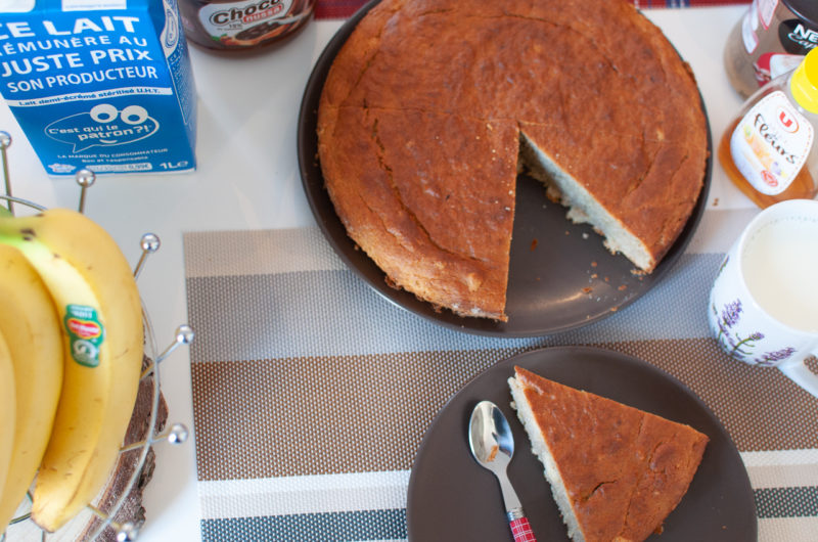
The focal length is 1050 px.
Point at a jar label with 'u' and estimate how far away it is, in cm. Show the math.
Pixel: (771, 144)
Opposite edges: (763, 193), (780, 91)
Apparent size = sqrt((780 - 763)^2 + (193 - 91)^2) = 103 px
Physical size: about 6.4 cm
Depth = focal length * physical size / apparent size = 1050 * 6.4 / 103 = 65.2 cm
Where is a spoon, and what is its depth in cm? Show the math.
Pixel: (497, 460)
Opposite edges: (480, 402), (524, 541)
Apparent size = sqrt((524 - 480)^2 + (541 - 402)^2) = 146 px
Physical size: about 8.5 cm
Depth = focal length * physical size / apparent size = 1050 * 8.5 / 146 = 61.1 cm
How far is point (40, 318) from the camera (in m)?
0.51
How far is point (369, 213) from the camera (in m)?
0.63
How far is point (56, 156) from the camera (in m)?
0.64
